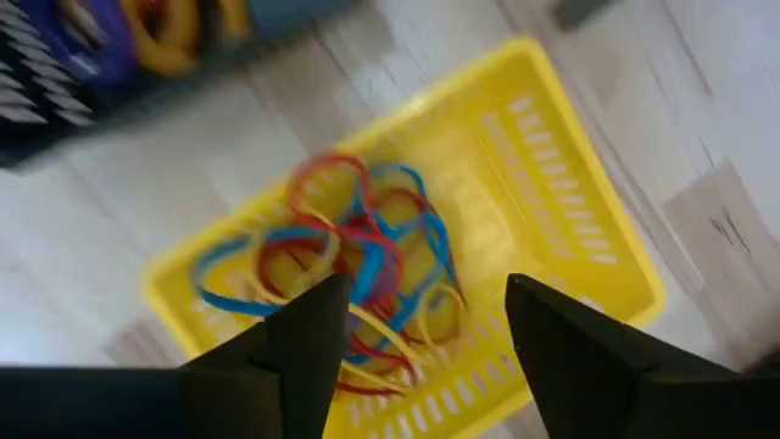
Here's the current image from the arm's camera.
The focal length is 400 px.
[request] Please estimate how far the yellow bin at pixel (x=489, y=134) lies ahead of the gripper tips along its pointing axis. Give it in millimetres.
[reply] It's 85 millimetres.
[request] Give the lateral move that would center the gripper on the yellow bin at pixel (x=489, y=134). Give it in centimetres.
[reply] Roughly 3.4 centimetres to the right for the yellow bin at pixel (x=489, y=134).
